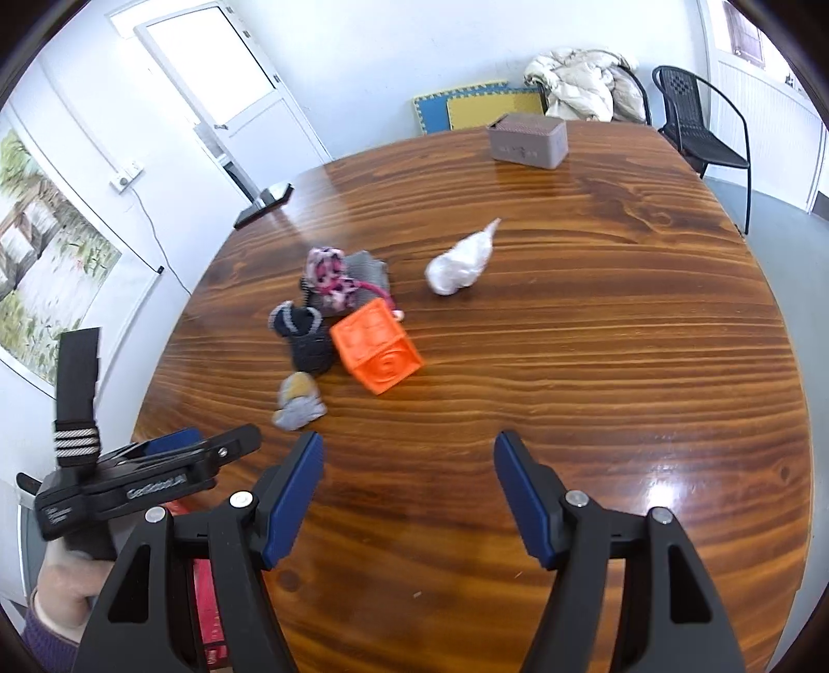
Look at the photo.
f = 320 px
The side of the image the cube at 375,347 must move toward to reach the brown box at 528,140 is the right.
For the cube at 375,347 versus the brown box at 528,140 in the camera frame, the vertical direction is down.
